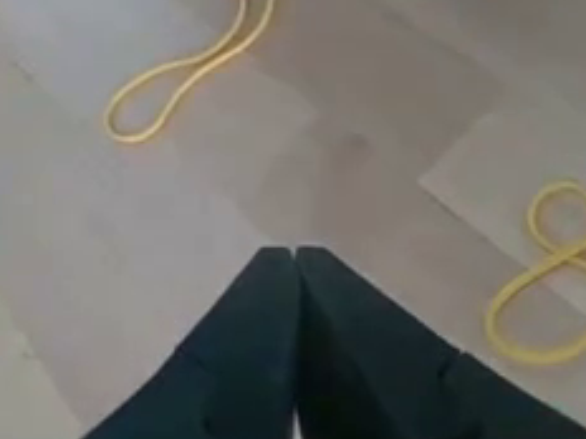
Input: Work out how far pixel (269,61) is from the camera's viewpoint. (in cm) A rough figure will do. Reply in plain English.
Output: The camera sees pixel (269,61) at a depth of 33 cm.
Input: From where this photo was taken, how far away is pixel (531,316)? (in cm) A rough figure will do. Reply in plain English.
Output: From where the picture was taken, pixel (531,316) is about 25 cm away.
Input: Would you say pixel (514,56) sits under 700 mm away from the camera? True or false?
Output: True.
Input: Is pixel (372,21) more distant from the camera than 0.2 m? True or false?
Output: True.
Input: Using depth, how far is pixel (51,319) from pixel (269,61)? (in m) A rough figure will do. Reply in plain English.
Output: Going straight from pixel (51,319) to pixel (269,61) covers 0.13 m.
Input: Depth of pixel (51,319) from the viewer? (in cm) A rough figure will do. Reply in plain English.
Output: In camera coordinates, pixel (51,319) has a depth of 31 cm.
